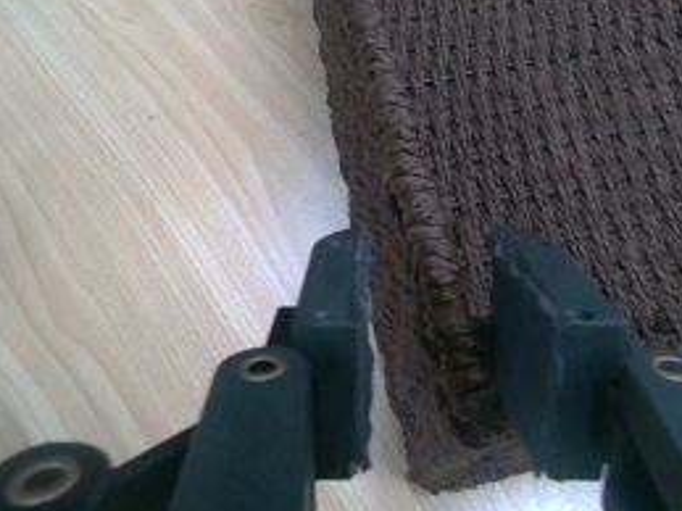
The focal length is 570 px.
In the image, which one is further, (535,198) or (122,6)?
(122,6)

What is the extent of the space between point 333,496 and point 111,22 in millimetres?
290

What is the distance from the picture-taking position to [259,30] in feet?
1.07

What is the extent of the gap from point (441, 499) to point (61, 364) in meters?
0.16

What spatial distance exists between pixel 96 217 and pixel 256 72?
112 millimetres

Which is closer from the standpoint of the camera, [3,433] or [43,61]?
[3,433]

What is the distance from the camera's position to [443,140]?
27.2 cm

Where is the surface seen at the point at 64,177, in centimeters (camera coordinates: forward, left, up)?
(28.8, 13.5, 3.8)

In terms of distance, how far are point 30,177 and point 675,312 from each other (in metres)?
0.30

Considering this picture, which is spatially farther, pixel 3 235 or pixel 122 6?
pixel 122 6

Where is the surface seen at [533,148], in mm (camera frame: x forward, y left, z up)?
(265, -92, 51)

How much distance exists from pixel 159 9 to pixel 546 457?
1.130 ft

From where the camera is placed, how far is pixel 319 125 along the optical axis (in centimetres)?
29.1

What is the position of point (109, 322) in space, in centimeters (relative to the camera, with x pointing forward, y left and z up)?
(25.0, 9.7, -2.8)

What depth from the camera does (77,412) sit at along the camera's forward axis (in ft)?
0.77

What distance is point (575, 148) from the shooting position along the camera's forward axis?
26.3 cm

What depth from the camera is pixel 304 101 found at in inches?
11.80

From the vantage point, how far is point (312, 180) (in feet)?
0.90

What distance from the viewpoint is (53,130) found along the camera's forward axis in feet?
0.99

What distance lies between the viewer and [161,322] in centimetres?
24.7

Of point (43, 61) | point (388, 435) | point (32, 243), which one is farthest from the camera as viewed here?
point (43, 61)

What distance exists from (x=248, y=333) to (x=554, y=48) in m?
0.21

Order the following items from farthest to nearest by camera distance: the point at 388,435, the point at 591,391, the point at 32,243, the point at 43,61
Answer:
the point at 43,61 > the point at 32,243 > the point at 388,435 > the point at 591,391
